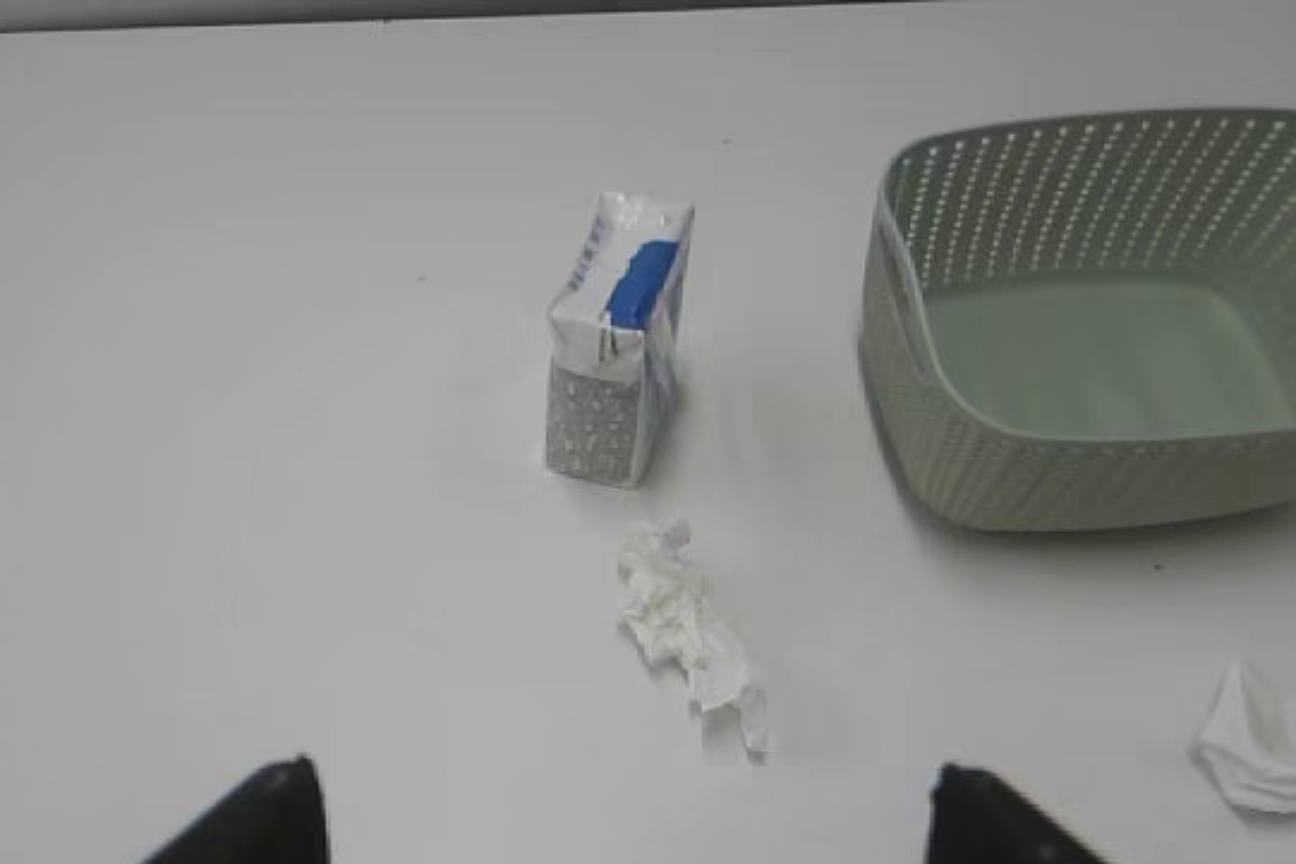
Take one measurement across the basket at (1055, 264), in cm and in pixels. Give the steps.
Actual size ≈ 16.6 cm
Opposite edges: (1112, 116), (1112, 527)
Apparent size = 527 − 116 = 411 px
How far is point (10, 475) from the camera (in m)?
0.484
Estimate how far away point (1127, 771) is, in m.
0.440
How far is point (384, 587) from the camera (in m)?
0.466
